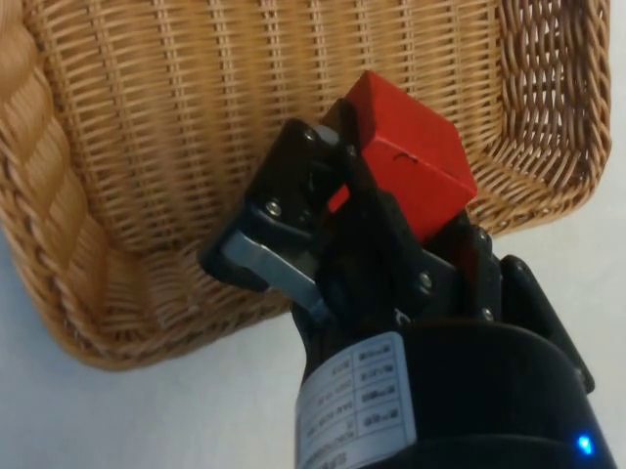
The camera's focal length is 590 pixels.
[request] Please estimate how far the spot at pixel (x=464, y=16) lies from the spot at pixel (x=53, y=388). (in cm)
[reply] My estimate is 29.1 centimetres.
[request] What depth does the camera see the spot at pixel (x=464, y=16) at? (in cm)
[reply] Looks like 32.4 centimetres.
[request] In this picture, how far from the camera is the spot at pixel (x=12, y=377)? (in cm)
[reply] Roughly 29.6 centimetres.
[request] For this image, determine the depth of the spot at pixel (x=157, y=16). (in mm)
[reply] Estimated at 262 millimetres.
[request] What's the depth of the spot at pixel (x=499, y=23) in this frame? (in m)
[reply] Estimated at 0.335 metres.
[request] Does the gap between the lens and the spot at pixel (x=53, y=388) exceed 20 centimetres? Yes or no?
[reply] yes
